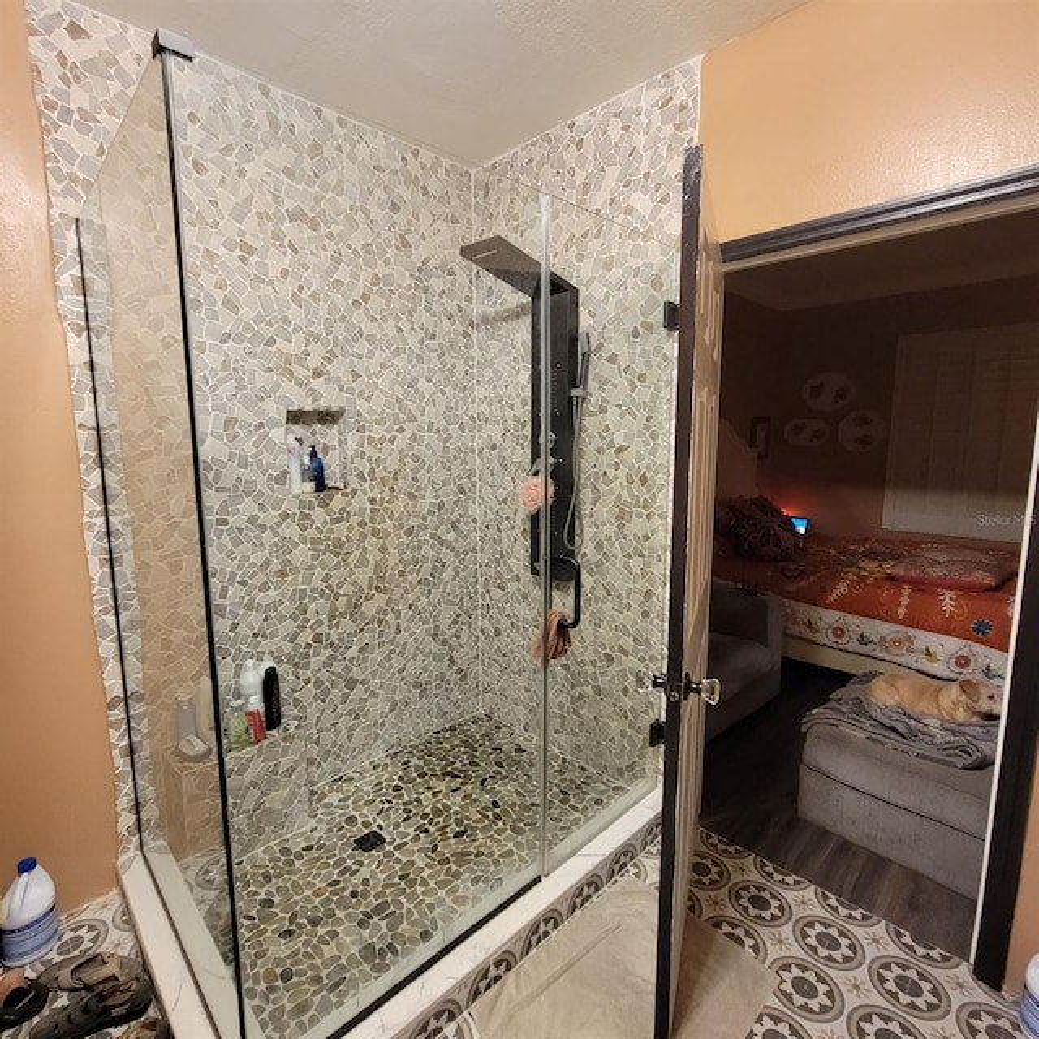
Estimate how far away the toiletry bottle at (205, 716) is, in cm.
128.0
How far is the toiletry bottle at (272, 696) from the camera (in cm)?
195.7
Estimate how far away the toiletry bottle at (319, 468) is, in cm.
207.8
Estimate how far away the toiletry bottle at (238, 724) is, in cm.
187.7
